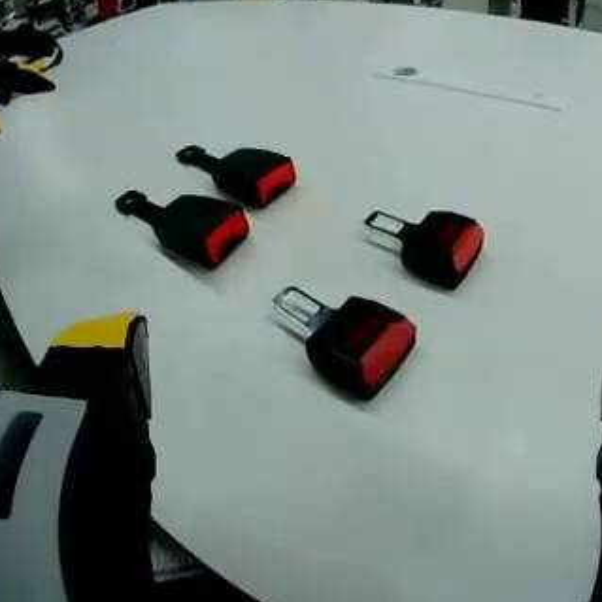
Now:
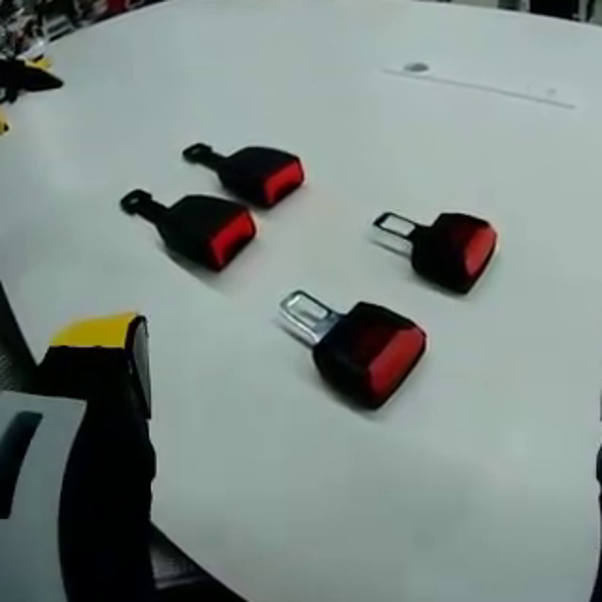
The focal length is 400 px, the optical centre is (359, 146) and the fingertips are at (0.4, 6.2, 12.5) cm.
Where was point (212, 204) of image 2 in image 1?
[206, 204]
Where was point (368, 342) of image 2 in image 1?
[361, 336]
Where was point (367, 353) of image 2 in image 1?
[359, 347]
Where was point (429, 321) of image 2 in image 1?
[419, 316]
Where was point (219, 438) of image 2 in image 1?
[216, 433]
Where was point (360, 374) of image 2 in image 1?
[353, 367]
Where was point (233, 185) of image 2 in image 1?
[226, 186]
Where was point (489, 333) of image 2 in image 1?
[480, 328]
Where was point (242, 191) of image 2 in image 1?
[235, 191]
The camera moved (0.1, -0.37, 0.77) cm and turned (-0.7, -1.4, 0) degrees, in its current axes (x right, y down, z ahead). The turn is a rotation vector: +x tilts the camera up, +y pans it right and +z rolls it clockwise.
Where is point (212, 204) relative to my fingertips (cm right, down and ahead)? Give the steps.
Same point in image 1: (206, 204)
Lens distortion: small
Corrected for the turn = (206, 204) rotated by (0.7, 1.4, 0) degrees = (217, 199)
Parallax in x = 217 − 212 = 5 px, too small to triangulate
Depth ≈ 30.2 cm
Right of the camera ≈ -11.8 cm
Down from the camera ≈ 4.6 cm
Offset = (right, down, depth) − fingertips = (-11.8, 4.6, 30.2) − (0.4, 6.2, 12.5) = (-12.2, -1.6, 17.7) cm
Would the fingertips close on that exact spot? no
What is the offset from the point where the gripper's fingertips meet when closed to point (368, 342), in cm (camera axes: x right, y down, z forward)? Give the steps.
Same point in image 1: (361, 336)
Lens distortion: too large to triangulate
Depth ≈ 19.5 cm
Right of the camera ≈ 0.5 cm
Down from the camera ≈ 10.5 cm
Offset = (right, down, depth) − fingertips = (0.5, 10.5, 19.5) − (0.4, 6.2, 12.5) = (0.1, 4.3, 7.0) cm
Would the fingertips close on that exact spot? no
